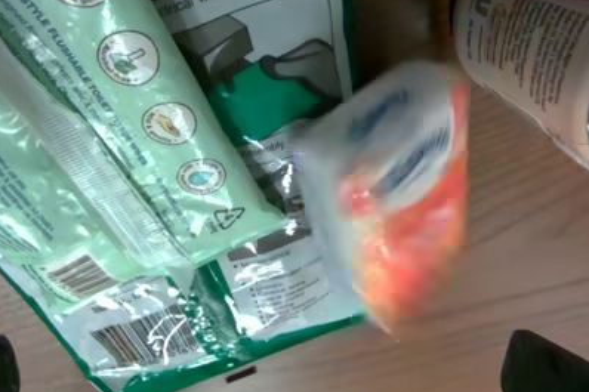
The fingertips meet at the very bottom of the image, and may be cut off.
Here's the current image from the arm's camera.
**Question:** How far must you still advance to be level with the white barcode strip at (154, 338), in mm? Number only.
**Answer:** 85

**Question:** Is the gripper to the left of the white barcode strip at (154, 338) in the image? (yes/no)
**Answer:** No

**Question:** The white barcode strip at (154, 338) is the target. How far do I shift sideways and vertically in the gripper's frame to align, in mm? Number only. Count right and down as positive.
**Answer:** (-41, 62)

